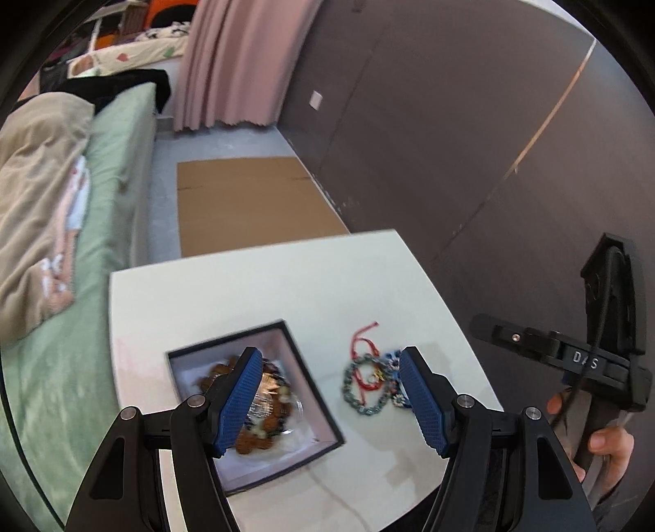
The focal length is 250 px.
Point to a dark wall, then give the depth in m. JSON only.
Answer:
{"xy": [450, 122], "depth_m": 0.569}

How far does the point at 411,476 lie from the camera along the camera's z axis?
8.05 inches

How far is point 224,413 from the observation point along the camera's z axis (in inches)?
2.77

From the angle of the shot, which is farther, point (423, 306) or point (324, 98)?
point (324, 98)

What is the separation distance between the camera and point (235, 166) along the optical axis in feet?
3.646

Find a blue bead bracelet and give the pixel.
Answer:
(395, 399)

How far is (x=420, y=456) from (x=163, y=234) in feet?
3.181

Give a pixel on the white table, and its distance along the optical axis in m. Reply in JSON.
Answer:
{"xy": [254, 294], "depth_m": 0.274}

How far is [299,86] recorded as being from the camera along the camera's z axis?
1154mm

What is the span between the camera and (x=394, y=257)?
388 mm

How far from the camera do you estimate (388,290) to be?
0.345 m

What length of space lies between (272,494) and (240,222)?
3.000 feet

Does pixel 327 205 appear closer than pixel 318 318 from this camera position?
No

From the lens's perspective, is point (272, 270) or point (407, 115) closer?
point (272, 270)

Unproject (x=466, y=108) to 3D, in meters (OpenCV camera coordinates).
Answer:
(0.390, -0.501, 0.508)

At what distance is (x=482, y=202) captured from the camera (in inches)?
22.39

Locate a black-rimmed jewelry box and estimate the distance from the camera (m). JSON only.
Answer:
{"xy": [294, 352], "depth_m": 0.200}

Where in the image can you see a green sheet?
(102, 204)

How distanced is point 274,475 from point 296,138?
1.545 m

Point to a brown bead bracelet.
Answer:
(266, 413)

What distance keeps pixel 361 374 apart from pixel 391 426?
69mm

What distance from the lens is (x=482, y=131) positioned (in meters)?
0.499

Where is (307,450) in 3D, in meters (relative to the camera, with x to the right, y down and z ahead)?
(-0.020, 0.152, 0.194)
